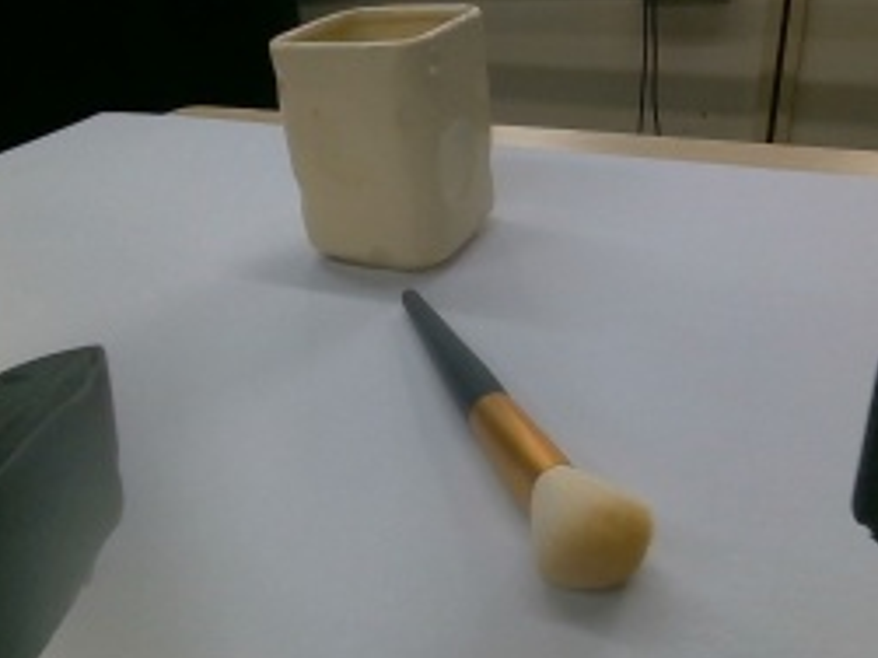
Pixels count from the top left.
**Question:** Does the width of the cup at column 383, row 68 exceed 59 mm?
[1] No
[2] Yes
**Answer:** 2

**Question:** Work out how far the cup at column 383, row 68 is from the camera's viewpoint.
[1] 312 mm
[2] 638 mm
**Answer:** 1

